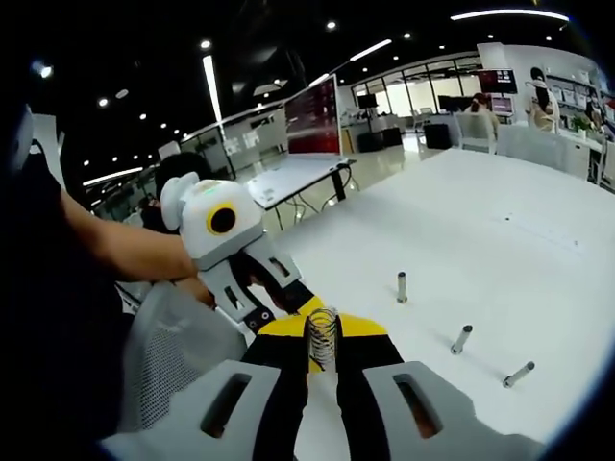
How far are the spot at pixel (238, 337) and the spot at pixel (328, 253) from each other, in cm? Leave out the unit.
26.0

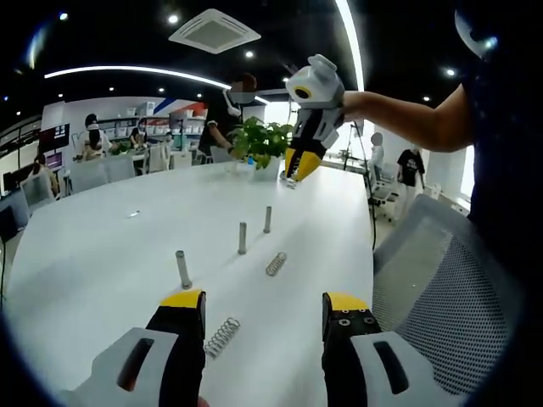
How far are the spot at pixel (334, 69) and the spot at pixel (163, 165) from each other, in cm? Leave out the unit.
288.7

